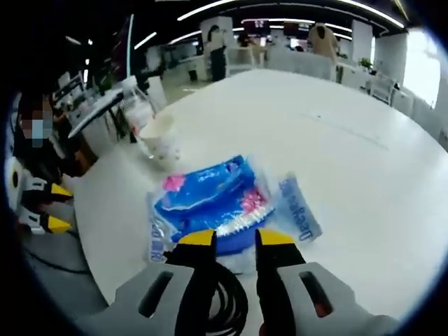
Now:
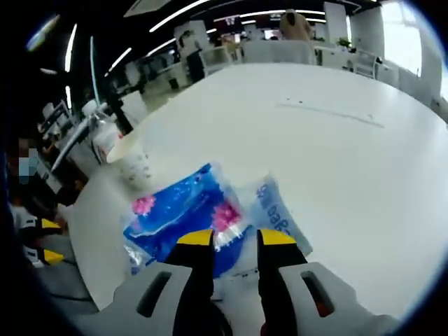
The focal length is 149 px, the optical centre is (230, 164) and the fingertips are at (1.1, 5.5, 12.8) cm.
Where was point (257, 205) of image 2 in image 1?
[279, 194]
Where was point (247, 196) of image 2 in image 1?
[272, 186]
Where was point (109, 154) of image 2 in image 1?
[141, 131]
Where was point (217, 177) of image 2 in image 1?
[252, 167]
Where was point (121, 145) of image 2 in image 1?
[155, 124]
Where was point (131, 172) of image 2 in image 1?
[163, 151]
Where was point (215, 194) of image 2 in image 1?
[248, 181]
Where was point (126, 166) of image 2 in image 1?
[160, 145]
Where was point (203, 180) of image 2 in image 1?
[241, 167]
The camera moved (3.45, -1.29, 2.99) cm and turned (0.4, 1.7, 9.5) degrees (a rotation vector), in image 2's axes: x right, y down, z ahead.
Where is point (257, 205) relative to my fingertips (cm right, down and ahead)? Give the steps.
Same point in image 1: (279, 194)
Lens distortion: too large to triangulate
Depth: about 15.1 cm
Right of the camera: about 2.9 cm
Down from the camera: about 4.3 cm
From the fingertips = (right, down, depth) - fingertips = (2.9, 4.3, 15.1) - (1.1, 5.5, 12.8) = (1.8, -1.2, 2.3) cm
Would the fingertips close on that exact spot? no
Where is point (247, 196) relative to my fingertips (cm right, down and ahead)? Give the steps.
Same point in image 1: (272, 186)
Lens distortion: small
With the camera's turn undone = (272, 186) rotated by (-0.4, -1.7, -9.5) degrees = (270, 180)
Shift in x = 270 - 247 = 23 px
Pixels from centre = 270 - 230 = 40 px
Depth = (focal length * move right - pixels from centre * move ahead) / shift = (149 * 3.45 - 40 * 2.99) / 23 = (514.05 - 119.6) / 23 = 394.45 / 23 = 17.1 cm
Right of the camera = (x - centre x) * depth / focal length = (247 - 230) * 17.1 / 149 = 2.0 cm
Down from the camera = (y - centre y) * depth / focal length = (196 - 164) * 17.1 / 149 = 3.7 cm
From the fingertips = (right, down, depth) - fingertips = (2.0, 3.7, 17.1) - (1.1, 5.5, 12.8) = (0.9, -1.8, 4.3) cm
Would the fingertips close on that exact spot? no
